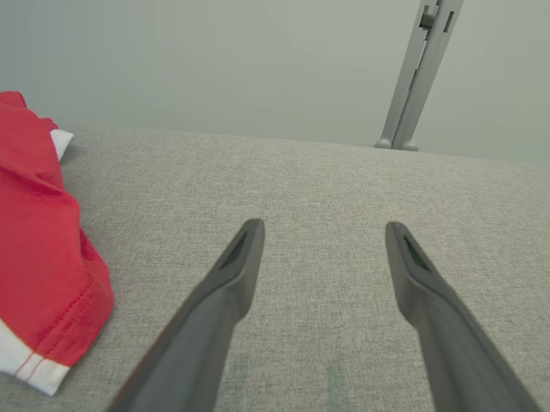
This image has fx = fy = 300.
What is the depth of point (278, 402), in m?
0.134
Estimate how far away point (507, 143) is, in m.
0.700
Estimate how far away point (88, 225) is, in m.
0.196
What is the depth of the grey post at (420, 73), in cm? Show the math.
Actual size: about 7.0 cm
Edge pixels: (401, 68), (434, 78)
Size in the image = sqrt((434 - 401)^2 + (78 - 68)^2) = 34 px
Depth = focal length * actual size / size in the image = 300 * 7.0 / 34 = 61.8 cm
